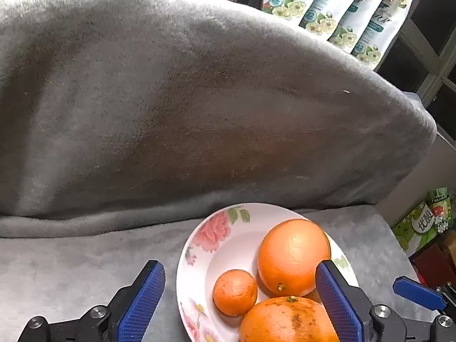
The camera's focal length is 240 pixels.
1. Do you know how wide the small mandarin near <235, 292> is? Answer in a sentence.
From the image, the width of the small mandarin near <235, 292> is estimated at 34 mm.
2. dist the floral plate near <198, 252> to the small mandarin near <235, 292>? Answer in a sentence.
Going straight from the floral plate near <198, 252> to the small mandarin near <235, 292> covers 44 mm.
